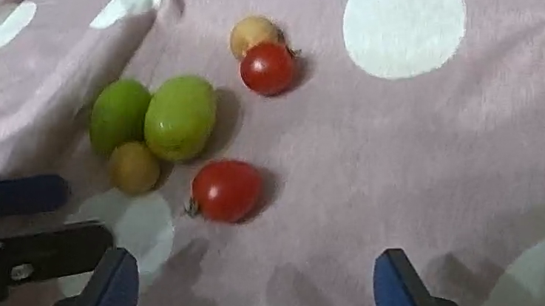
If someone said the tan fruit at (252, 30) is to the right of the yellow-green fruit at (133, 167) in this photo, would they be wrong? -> no
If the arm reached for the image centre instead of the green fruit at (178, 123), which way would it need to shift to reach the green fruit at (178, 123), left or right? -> left
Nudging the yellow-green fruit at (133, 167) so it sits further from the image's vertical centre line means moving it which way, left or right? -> left
